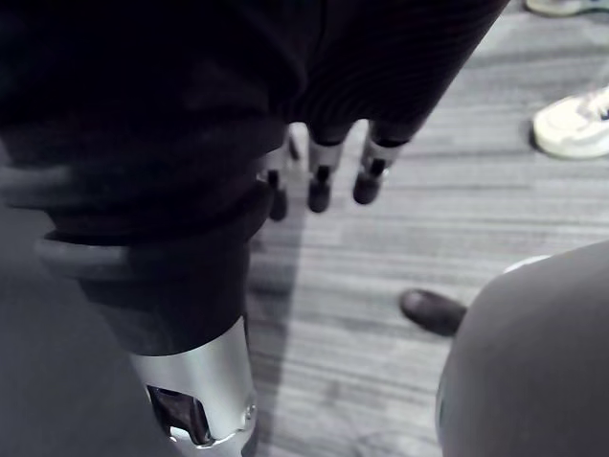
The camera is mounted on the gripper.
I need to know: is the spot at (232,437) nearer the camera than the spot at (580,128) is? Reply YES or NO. YES
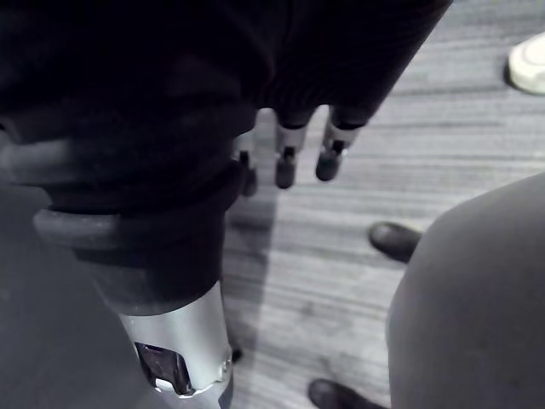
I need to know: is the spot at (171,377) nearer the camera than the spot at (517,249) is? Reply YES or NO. YES
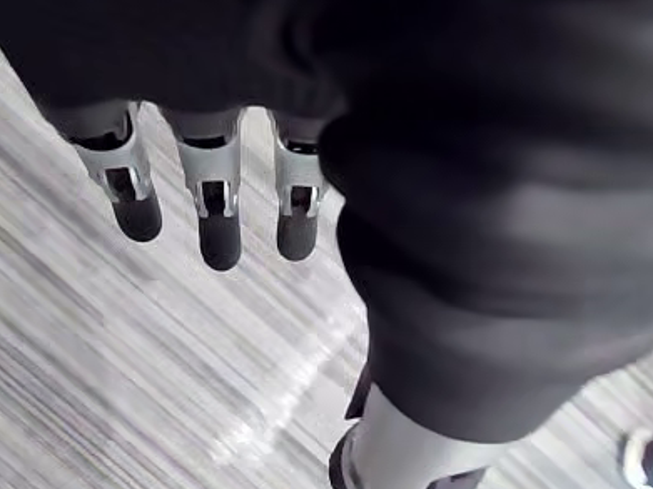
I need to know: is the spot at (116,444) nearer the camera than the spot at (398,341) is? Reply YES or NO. NO
